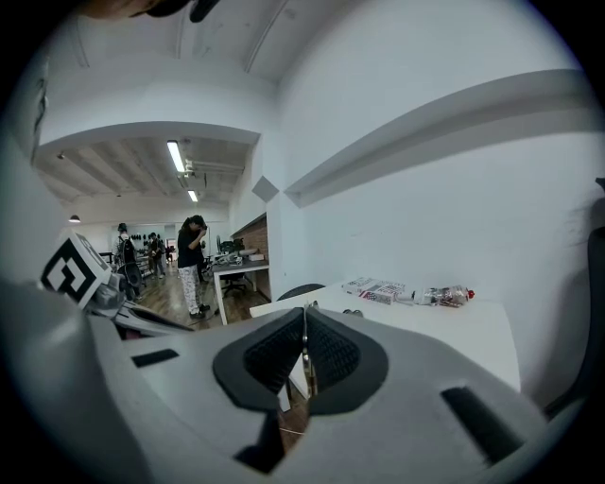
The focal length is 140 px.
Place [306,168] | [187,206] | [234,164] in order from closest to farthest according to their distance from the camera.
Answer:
1. [306,168]
2. [234,164]
3. [187,206]

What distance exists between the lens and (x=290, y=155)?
1.096 meters

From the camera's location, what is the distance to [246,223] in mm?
2834

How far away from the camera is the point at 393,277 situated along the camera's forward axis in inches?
24.38

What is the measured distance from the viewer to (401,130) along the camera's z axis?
46.4 cm

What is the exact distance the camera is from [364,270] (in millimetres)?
764

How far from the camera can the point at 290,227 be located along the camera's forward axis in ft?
4.106

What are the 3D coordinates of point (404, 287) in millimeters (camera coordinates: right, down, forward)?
(449, 220, 538)

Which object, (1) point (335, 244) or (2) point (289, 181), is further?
(2) point (289, 181)

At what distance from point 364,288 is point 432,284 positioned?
11.93 inches

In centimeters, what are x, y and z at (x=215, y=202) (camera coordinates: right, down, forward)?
(-349.4, -141.6, 502.3)

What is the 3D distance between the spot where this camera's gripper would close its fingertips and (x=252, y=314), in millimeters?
517

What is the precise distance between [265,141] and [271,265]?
4.098ft

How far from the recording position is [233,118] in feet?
3.515

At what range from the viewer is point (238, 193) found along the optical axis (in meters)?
3.641

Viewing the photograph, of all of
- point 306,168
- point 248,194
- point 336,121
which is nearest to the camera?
point 336,121

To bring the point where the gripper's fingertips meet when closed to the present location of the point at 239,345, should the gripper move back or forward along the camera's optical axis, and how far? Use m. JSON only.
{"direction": "back", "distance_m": 0.058}

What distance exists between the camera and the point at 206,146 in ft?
8.263

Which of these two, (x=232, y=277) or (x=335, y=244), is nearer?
(x=335, y=244)

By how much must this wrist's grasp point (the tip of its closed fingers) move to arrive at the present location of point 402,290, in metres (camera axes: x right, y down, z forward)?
(0.428, 0.170, 0.409)

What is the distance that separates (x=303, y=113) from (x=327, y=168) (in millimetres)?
547

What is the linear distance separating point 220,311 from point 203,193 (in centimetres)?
505.9

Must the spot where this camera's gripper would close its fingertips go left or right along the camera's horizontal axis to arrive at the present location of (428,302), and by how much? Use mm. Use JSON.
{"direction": "right", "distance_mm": 474}

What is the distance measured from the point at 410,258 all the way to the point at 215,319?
2.264m

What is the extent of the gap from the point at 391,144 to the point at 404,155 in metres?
0.093

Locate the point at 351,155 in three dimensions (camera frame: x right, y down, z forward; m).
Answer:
(0.264, -0.459, 0.700)

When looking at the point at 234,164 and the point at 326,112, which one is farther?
the point at 234,164
